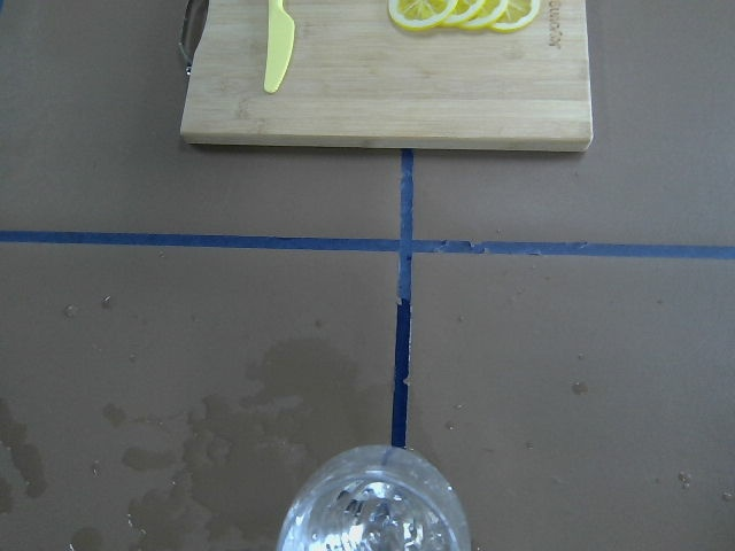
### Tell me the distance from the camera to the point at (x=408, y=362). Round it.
Roughly 39 centimetres from the viewpoint.

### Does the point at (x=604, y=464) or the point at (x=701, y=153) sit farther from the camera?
The point at (x=701, y=153) is deeper.

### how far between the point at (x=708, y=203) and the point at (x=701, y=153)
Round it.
4 centimetres

